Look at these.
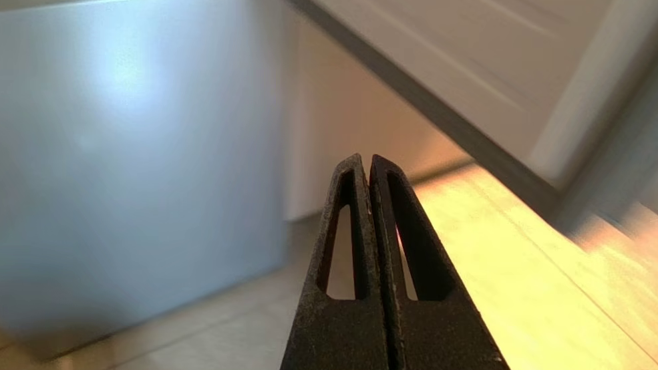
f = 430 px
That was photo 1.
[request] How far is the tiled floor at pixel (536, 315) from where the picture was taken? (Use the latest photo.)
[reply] 115.2 cm.
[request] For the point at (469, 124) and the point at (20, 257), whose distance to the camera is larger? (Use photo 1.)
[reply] The point at (20, 257).
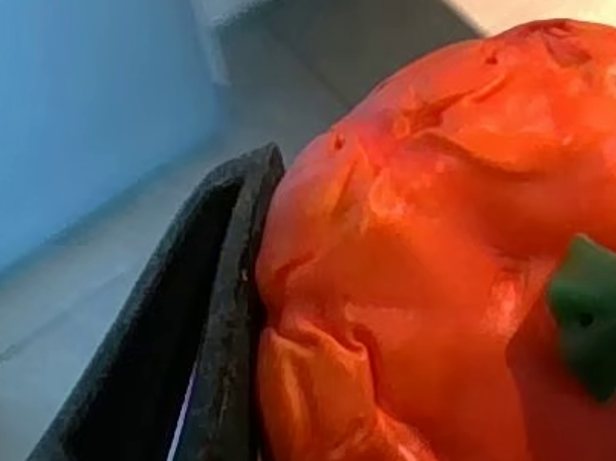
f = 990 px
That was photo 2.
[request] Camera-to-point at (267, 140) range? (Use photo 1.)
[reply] 85.6 cm.
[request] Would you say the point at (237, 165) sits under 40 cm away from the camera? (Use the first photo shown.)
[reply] No.
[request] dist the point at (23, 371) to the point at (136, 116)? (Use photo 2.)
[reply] 29.2 cm.
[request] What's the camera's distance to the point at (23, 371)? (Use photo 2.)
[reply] 110.1 cm.
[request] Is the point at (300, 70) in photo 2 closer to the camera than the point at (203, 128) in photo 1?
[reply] No.
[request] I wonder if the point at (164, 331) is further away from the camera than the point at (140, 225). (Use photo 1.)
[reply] Yes.
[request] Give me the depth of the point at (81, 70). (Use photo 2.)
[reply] 98.4 cm.
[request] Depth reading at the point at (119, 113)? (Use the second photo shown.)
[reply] 106.3 cm.
